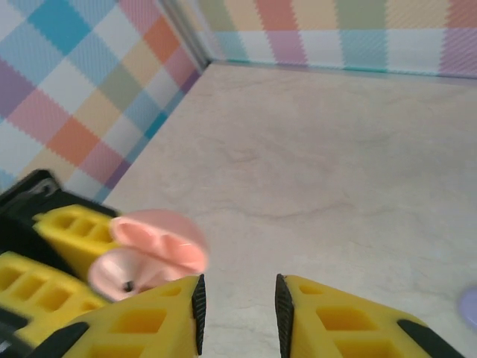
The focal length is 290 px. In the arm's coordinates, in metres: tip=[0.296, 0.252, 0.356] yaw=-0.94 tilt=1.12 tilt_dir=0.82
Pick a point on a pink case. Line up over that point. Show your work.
Pink case: pixel (162, 250)
Spot straight below the gripper: below the image
Gap right in the image ≈ -0.040 m
Gap up in the image ≈ 0.024 m
Image right, in the arm's axes = (cos(yaw), sin(yaw)) = (cos(-0.94), sin(-0.94)) = (0.590, -0.808)
Image up, in the arm's axes = (-sin(yaw), cos(yaw)) = (0.808, 0.590)
Move = gap right × image right + gap up × image up = -0.040 × (0.590, -0.808) + 0.024 × (0.808, 0.590) = (-0.004, 0.046) m
Target = tip + move = (0.296, 0.252) + (-0.004, 0.046) = (0.292, 0.298) m
Distance to move = √((-0.004)² + 0.046²) = 0.046 m
Lined up to begin with (within 0.02 m)? 0.046 ≥ 0.02, so no
